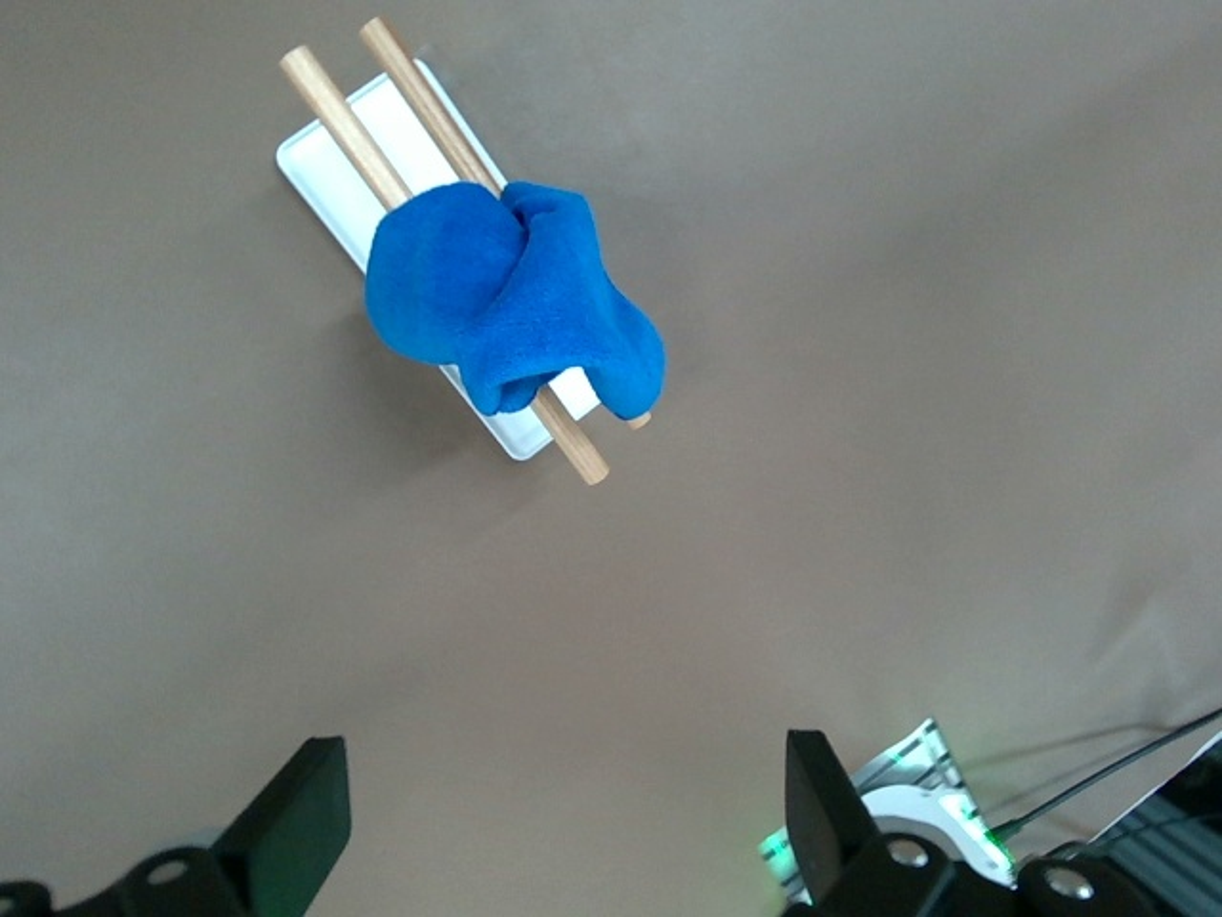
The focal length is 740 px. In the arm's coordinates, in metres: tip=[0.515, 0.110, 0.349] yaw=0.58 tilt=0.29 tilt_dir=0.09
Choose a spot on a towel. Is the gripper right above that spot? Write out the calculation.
Towel: at (493, 287)
Spot straight below the gripper: (466, 449)
Error right in the picture ≈ 0.005 m
Error up in the picture ≈ 0.103 m
Picture right, in the arm's axes = (cos(yaw), sin(yaw)) = (cos(0.58), sin(0.58)) = (0.836, 0.548)
Picture up, in the arm's axes = (-sin(yaw), cos(yaw)) = (-0.548, 0.836)
Move = error right × picture right + error up × picture up = 0.005 × (0.836, 0.548) + 0.103 × (-0.548, 0.836) = (-0.052, 0.089) m
Goal = tip + move = (0.515, 0.110) + (-0.052, 0.089) = (0.463, 0.199) m
Length of the move = √((-0.052)² + 0.089²) = 0.103 m
Lined up (within 0.02 m)? 0.103 ≥ 0.02, so no
